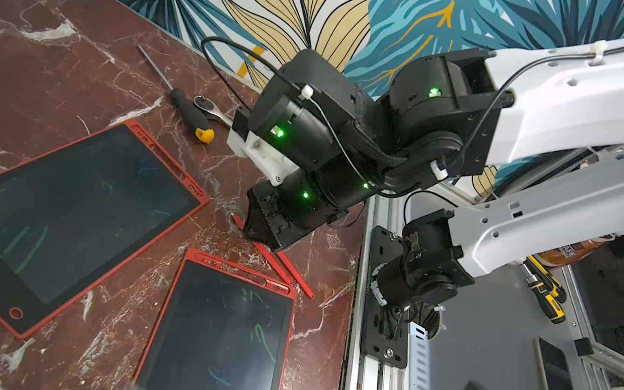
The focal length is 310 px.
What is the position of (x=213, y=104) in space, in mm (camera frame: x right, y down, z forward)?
(-150, -126, 483)

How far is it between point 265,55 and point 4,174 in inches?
16.89

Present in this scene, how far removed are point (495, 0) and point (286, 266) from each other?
463mm

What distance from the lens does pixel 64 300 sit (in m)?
0.28

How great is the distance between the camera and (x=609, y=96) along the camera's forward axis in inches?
7.95

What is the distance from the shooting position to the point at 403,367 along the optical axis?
0.41 m

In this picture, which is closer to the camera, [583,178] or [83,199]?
[583,178]

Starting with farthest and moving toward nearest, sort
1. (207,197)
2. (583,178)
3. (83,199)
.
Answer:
(207,197) > (83,199) > (583,178)

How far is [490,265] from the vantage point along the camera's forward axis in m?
0.34

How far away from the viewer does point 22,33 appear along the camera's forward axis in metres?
0.40

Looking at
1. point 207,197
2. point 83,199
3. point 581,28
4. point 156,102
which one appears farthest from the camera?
point 581,28

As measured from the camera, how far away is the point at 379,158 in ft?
0.76

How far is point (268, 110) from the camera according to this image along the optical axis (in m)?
0.22

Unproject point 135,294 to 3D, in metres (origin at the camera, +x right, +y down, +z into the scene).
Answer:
(-0.182, 0.097, 0.313)

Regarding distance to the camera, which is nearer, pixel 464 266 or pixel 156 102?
pixel 464 266

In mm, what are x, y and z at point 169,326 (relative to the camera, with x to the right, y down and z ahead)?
(-146, 126, 309)

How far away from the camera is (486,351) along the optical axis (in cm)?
50.7

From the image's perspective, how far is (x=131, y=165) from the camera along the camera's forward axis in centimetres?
37.9

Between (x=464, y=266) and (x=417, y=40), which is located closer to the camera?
(x=464, y=266)

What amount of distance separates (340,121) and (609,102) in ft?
0.55

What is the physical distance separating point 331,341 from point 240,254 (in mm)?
156

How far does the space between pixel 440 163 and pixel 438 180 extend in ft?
0.06

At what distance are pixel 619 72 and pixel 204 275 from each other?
38.2 centimetres
